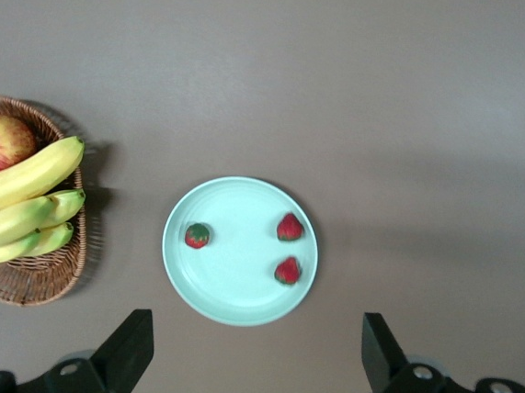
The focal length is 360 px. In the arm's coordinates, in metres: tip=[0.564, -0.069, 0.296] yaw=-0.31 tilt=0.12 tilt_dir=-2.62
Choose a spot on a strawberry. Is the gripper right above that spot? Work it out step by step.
Strawberry: at (289, 230)
Going straight down, the gripper lands at: (290, 208)
Offset right in the picture ≈ -0.002 m
Offset up in the picture ≈ -0.025 m
Picture right, in the arm's axes = (cos(yaw), sin(yaw)) = (cos(-0.31), sin(-0.31)) = (0.952, -0.305)
Picture up, in the arm's axes = (-sin(yaw), cos(yaw)) = (0.305, 0.952)
Move = offset right · picture right + offset up · picture up = -0.002 · (0.952, -0.305) + (-0.025) · (0.305, 0.952) = (-0.010, -0.023) m
Goal = tip + move = (0.564, -0.069) + (-0.010, -0.023) = (0.554, -0.092) m
Distance to move = √((-0.010)² + (-0.023)²) = 0.025 m
Lined up (within 0.02 m)? 0.025 ≥ 0.02, so no
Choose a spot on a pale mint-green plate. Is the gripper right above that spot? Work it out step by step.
Pale mint-green plate: at (225, 279)
Going straight down, the gripper lands at: (290, 208)
Offset right in the picture ≈ -0.090 m
Offset up in the picture ≈ -0.099 m
Picture right, in the arm's axes = (cos(yaw), sin(yaw)) = (cos(-0.31), sin(-0.31)) = (0.952, -0.305)
Picture up, in the arm's axes = (-sin(yaw), cos(yaw)) = (0.305, 0.952)
Move = offset right · picture right + offset up · picture up = -0.090 · (0.952, -0.305) + (-0.099) · (0.305, 0.952) = (-0.116, -0.067) m
Goal = tip + move = (0.564, -0.069) + (-0.116, -0.067) = (0.448, -0.136) m
Distance to move = √((-0.116)² + (-0.067)²) = 0.134 m
Lined up (within 0.02 m)? 0.134 ≥ 0.02, so no
